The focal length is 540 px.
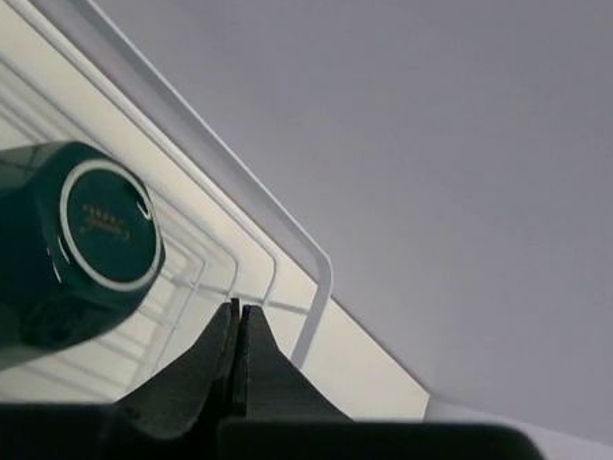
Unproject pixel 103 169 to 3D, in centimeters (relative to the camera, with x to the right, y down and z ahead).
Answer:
(-7.2, -2.1, 18.4)

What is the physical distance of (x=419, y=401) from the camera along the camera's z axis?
0.769m

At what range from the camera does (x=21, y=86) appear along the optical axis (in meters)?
0.277

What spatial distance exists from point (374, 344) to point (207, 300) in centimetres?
29.1

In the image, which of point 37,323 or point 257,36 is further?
point 257,36

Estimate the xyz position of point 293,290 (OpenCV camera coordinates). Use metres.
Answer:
(-0.012, 0.056, 0.494)

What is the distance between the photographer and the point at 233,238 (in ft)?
1.388

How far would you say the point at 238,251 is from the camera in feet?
1.407

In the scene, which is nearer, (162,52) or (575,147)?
(575,147)

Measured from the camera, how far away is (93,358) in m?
0.325

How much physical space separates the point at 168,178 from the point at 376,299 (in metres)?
0.253

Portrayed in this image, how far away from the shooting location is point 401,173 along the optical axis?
0.321 m

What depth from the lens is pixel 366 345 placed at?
0.621m

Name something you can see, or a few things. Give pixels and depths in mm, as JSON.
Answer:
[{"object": "mug", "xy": [6, 262], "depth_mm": 156}]

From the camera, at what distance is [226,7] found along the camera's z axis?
0.250 meters

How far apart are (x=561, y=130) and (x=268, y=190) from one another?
0.209m

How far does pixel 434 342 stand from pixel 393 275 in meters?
0.163

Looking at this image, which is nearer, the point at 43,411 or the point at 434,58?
the point at 43,411
